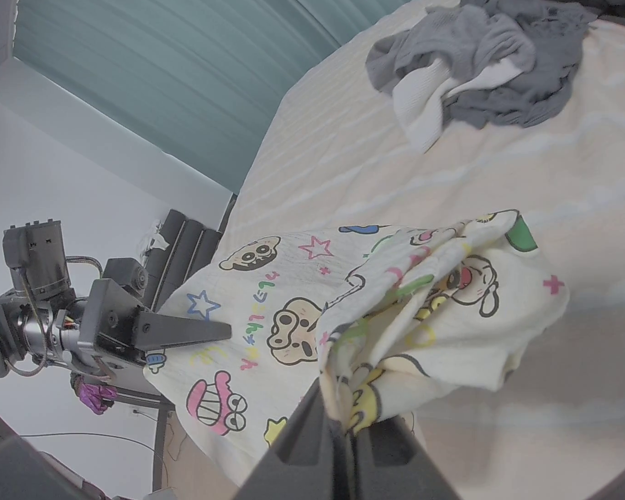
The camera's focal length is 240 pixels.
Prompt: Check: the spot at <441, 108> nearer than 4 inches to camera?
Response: no

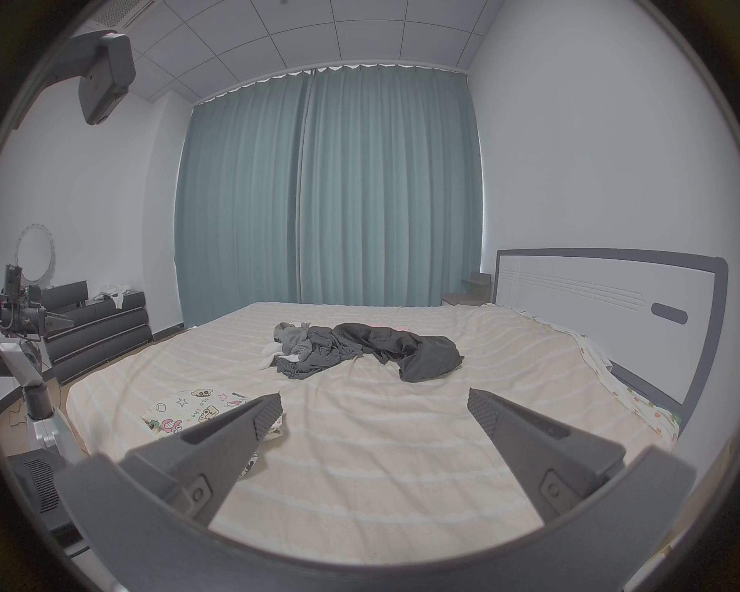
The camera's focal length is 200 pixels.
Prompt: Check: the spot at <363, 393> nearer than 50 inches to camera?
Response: yes

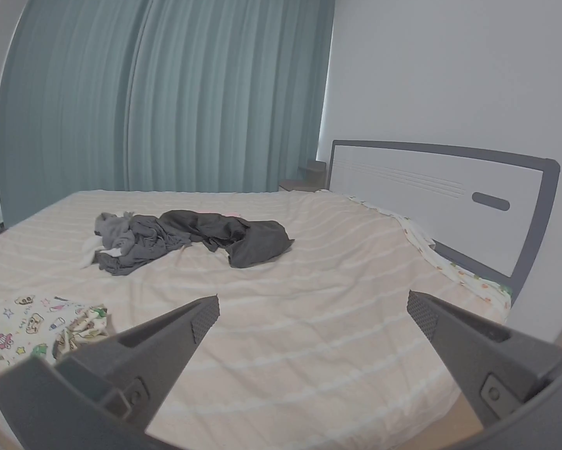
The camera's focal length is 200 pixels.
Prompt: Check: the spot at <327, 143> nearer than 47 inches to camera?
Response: no

